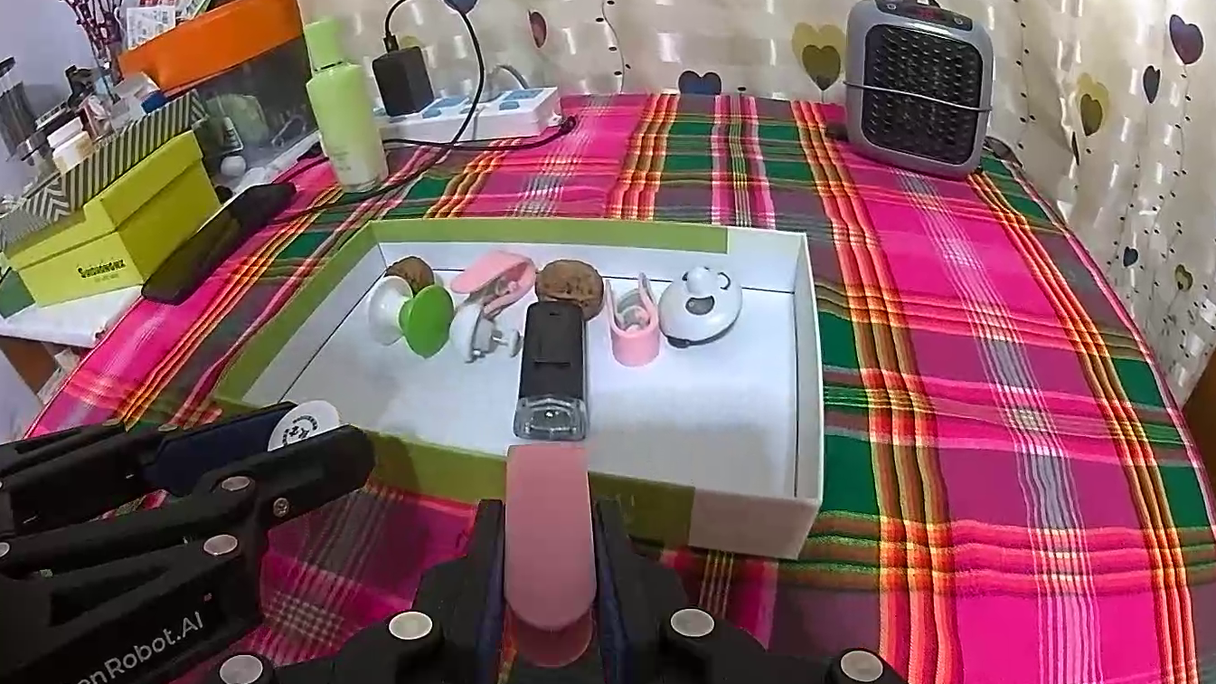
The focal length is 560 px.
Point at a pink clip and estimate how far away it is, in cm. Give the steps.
Position in the image: (498, 279)
Edge pixels: (479, 260), (513, 302)
Size in the image = √((513 − 479)² + (302 − 260)²) = 54 px
True size ≈ 2.7 cm
Distance from the camera = focal length × true size ÷ size in the image = 560 × 2.7 ÷ 54 = 28.0 cm
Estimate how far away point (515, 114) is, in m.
0.452
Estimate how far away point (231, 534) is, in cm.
10.0
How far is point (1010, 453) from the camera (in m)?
0.166
